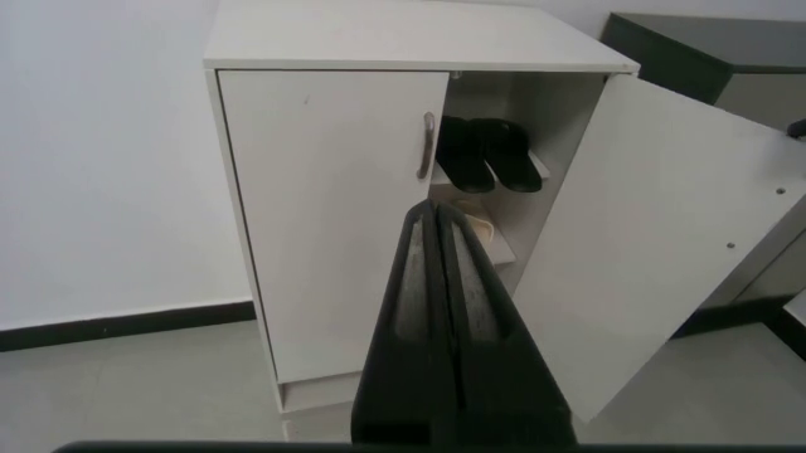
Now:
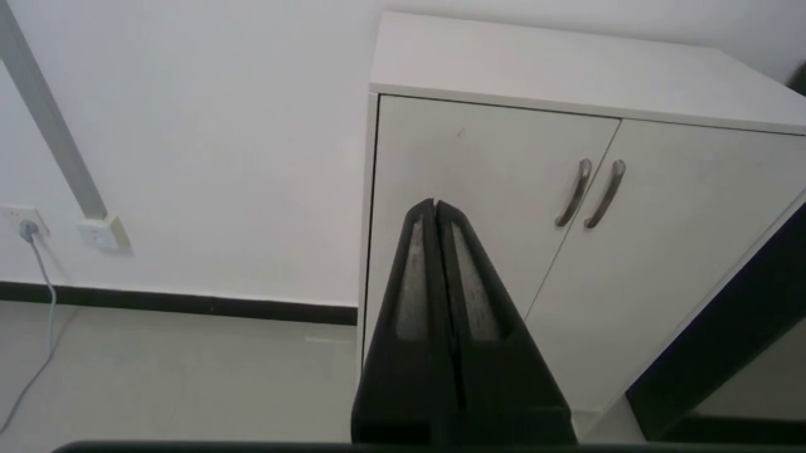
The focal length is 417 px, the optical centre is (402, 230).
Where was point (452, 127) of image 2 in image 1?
[298, 96]
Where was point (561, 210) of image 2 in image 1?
[418, 164]
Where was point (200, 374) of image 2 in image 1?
[105, 401]
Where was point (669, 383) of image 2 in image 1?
hidden
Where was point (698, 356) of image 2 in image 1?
hidden
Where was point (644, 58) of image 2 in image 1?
[476, 20]
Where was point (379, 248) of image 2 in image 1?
[257, 226]
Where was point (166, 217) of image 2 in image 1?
[28, 240]
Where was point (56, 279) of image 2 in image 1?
out of view
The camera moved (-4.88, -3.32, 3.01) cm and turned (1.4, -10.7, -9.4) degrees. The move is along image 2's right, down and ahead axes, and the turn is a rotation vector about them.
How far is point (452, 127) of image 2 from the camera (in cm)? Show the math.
In image 1: (298, 96)
Lens distortion: small
With the camera's turn undone = (298, 96) rotated by (-1.4, 10.7, 9.4) degrees = (400, 102)
Disparity in x = 400 − 452 = -52 px
Pixels from centre = 400 − 402 = -2 px
Depth = (focal length × move right − pixels from centre × move ahead) / disparity = (417 × (-4.88) − (-2) × 3.01) / (-52) = (-2034.96 − (-6.02)) / (-52) = -2028.94 / (-52) = 39.0 cm
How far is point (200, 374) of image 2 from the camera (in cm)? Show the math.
In image 1: (105, 401)
Lens distortion: small
With the camera's turn undone = (105, 401) rotated by (-1.4, 10.7, 9.4) degrees = (186, 354)
Disparity in y = 354 − 374 = -20 px
Pixels from centre = 354 − 230 = 124 px
Depth = (focal length × move down − pixels from centre × move ahead) / disparity = (417 × (-3.32) − 124 × 3.01) / (-20) = (-1384.44 − 373.24) / (-20) = -1757.68 / (-20) = 87.9 cm
